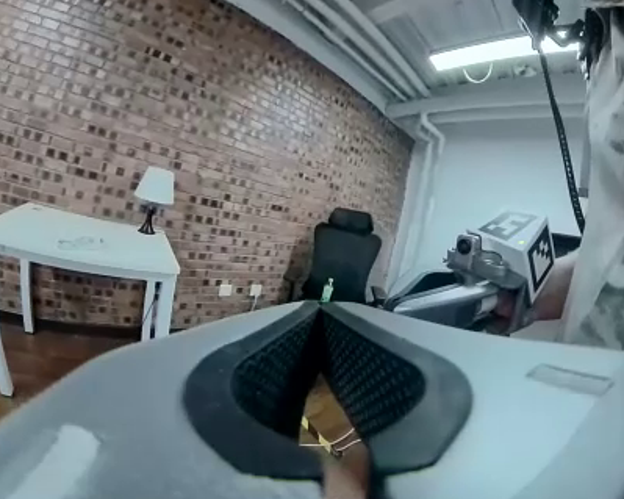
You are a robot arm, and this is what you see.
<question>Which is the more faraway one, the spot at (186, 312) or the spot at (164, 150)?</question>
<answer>The spot at (186, 312).</answer>
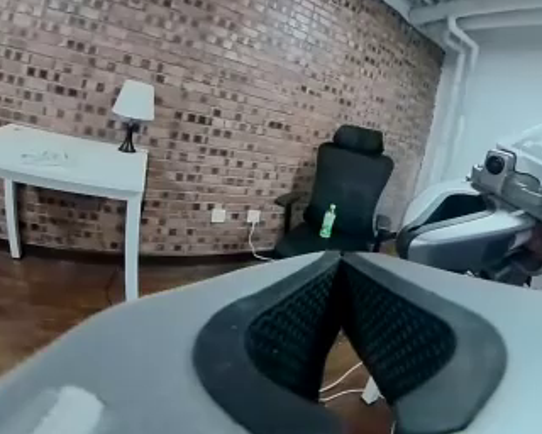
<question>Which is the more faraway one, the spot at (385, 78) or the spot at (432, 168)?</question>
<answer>The spot at (432, 168).</answer>
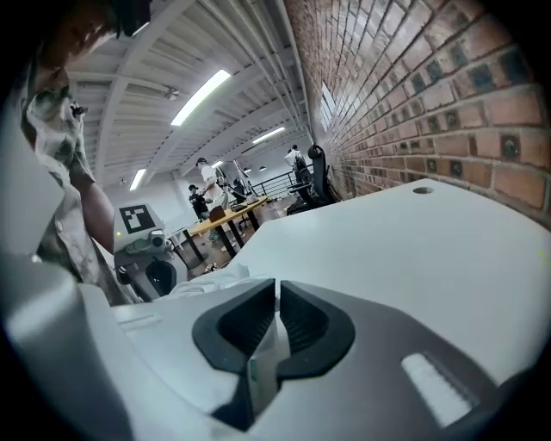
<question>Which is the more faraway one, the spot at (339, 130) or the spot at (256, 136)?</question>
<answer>The spot at (256, 136).</answer>
